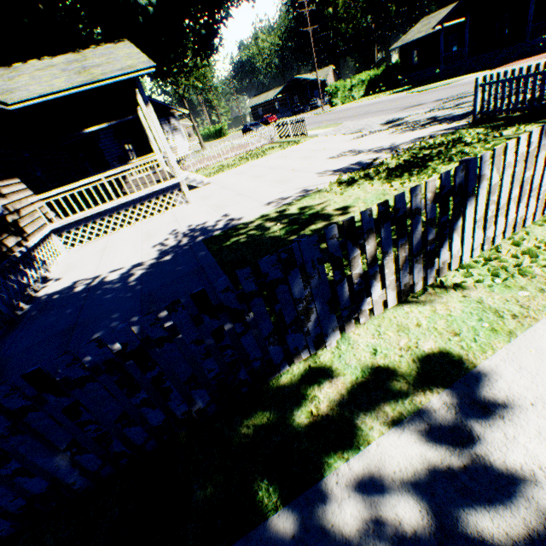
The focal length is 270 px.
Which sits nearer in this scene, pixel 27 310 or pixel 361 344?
pixel 361 344

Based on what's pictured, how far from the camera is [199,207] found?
10266mm

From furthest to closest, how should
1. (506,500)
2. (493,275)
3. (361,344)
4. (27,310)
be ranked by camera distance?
(27,310) → (493,275) → (361,344) → (506,500)

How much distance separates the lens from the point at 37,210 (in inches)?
368

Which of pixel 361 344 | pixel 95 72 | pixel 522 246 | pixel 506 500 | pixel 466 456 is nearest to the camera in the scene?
pixel 506 500

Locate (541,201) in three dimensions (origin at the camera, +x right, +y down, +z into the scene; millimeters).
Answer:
(3465, -920, 3525)

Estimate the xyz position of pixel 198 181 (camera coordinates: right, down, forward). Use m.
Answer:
(-3.79, -4.66, 13.87)

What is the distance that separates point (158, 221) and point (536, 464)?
10.9 m

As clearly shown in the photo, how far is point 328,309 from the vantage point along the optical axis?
2684 mm

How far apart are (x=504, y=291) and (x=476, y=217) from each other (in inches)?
34.1

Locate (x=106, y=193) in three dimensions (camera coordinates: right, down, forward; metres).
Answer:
(-9.52, -4.55, 15.59)

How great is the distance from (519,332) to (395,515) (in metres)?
1.92

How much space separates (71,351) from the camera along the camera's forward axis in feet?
6.08

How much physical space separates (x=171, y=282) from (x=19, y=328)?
11.0 feet

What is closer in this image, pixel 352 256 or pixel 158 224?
pixel 352 256

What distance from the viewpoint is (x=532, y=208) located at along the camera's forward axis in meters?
3.50

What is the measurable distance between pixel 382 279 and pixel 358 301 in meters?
0.96

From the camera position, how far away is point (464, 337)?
101 inches

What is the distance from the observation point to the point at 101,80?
8328mm

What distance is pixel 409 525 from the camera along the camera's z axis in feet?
5.34

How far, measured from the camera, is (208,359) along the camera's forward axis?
2324mm

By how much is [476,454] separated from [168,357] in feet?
7.46

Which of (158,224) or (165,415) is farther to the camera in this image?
(158,224)
